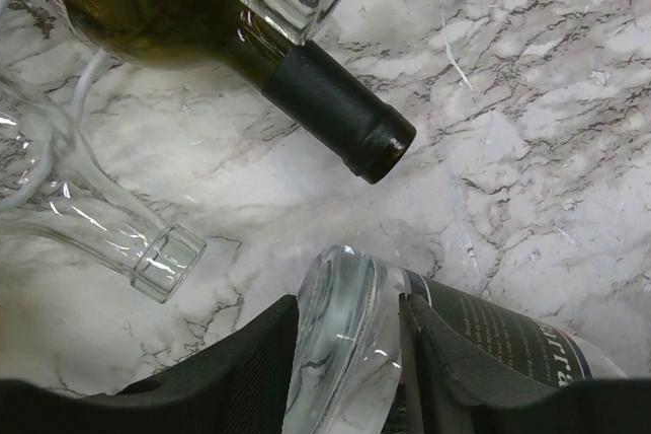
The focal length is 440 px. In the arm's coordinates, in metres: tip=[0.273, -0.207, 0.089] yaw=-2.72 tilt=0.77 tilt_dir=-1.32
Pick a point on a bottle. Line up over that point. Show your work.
Bottle: pixel (348, 372)
Spot straight below the gripper: (342, 294)
Offset right in the picture ≈ 0.000 m
Offset up in the picture ≈ -0.026 m
Picture right, in the arm's axes = (cos(yaw), sin(yaw)) = (cos(-2.72), sin(-2.72)) = (-0.912, -0.409)
Picture up, in the arm's axes = (-sin(yaw), cos(yaw)) = (0.409, -0.912)
Move = offset right × picture right + offset up × picture up = 0.000 × (-0.912, -0.409) + (-0.026) × (0.409, -0.912) = (-0.011, 0.024) m
Target = tip + move = (0.273, -0.207) + (-0.011, 0.024) = (0.262, -0.183) m
Distance to move = √((-0.011)² + 0.024²) = 0.026 m
Lined up to begin with (within 0.02 m)? 0.026 ≥ 0.02, so no
